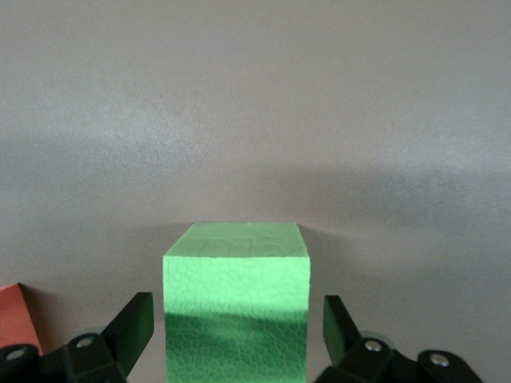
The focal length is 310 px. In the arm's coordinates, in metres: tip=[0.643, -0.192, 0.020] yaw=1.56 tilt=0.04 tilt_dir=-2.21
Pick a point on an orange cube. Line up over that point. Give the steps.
Orange cube: at (15, 314)
Spot straight below the gripper: (238, 311)
Gap right in the image: about -0.137 m
Gap up in the image: about -0.007 m
Image right, in the arm's axes = (cos(yaw), sin(yaw)) = (cos(1.56), sin(1.56)) = (0.011, 1.000)
Image up, in the arm's axes = (-sin(yaw), cos(yaw)) = (-1.000, 0.011)
Move = gap right * image right + gap up * image up = -0.137 * (0.011, 1.000) + (-0.007) * (-1.000, 0.011) = (0.005, -0.137) m
Target = tip + move = (0.643, -0.192) + (0.005, -0.137) = (0.648, -0.329) m
Length of the move = sqrt(0.005^2 + (-0.137)^2) = 0.137 m
Lined up to begin with (within 0.02 m)? 0.137 >= 0.02, so no
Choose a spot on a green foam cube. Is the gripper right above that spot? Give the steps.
Green foam cube: at (235, 306)
Spot straight below the gripper: (238, 311)
Gap right in the image: about 0.003 m
Gap up in the image: about 0.019 m
Image right, in the arm's axes = (cos(yaw), sin(yaw)) = (cos(1.56), sin(1.56)) = (0.011, 1.000)
Image up, in the arm's axes = (-sin(yaw), cos(yaw)) = (-1.000, 0.011)
Move = gap right * image right + gap up * image up = 0.003 * (0.011, 1.000) + 0.019 * (-1.000, 0.011) = (-0.019, 0.003) m
Target = tip + move = (0.643, -0.192) + (-0.019, 0.003) = (0.624, -0.189) m
Length of the move = sqrt((-0.019)^2 + 0.003^2) = 0.019 m
Lined up (within 0.02 m)? 0.019 < 0.02, so yes
